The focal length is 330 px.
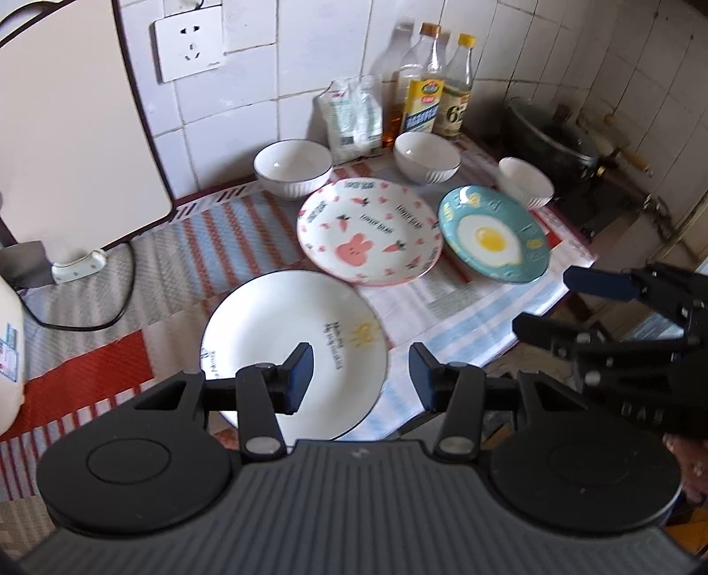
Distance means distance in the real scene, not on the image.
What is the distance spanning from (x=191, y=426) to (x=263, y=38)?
46.7 cm

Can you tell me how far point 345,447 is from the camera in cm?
6.0

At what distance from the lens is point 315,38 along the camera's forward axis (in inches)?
15.42

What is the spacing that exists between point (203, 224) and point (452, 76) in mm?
513

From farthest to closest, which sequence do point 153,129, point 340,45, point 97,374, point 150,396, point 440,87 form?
point 440,87
point 340,45
point 153,129
point 97,374
point 150,396

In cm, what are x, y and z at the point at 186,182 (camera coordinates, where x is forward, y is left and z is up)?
(46.8, 27.4, 14.7)

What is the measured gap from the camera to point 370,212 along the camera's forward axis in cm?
49.3

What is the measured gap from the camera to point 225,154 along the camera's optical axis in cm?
47.2

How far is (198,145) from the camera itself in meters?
0.433

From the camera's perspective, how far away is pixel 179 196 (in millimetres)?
479

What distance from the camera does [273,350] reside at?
35.0 cm

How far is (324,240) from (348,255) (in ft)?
0.132

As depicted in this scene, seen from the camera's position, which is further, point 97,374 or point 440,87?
point 440,87

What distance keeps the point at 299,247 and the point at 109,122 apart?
0.315 meters

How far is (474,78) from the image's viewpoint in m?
0.614

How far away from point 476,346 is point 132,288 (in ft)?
1.525

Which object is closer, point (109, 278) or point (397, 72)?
point (109, 278)

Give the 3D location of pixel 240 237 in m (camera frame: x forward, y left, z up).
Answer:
(0.445, 0.165, 0.050)

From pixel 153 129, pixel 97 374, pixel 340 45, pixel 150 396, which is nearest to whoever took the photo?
pixel 150 396

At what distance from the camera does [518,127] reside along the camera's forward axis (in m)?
0.601

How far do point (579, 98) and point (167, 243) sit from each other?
1.360m

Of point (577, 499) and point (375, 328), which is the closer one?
point (577, 499)

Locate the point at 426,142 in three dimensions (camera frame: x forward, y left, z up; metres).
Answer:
(0.560, -0.126, 0.238)
